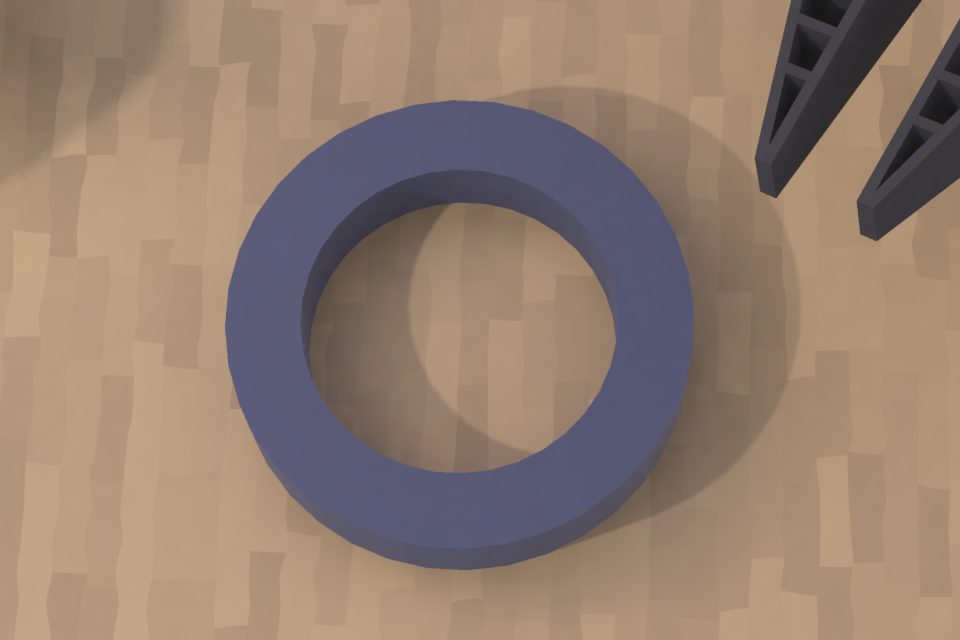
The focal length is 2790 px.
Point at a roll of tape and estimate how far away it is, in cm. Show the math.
Pixel: (397, 184)
Endpoints: (447, 568), (470, 101)
Size in pixels = sqrt((470 - 447)**2 + (568 - 101)**2) = 468 px
Physical size ~ 11.4 cm
Depth = focal length * physical size / size in pixels = 2790 * 11.4 / 468 = 68.0 cm
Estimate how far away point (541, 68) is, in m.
0.713
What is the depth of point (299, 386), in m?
0.665
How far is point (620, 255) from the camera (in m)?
0.672
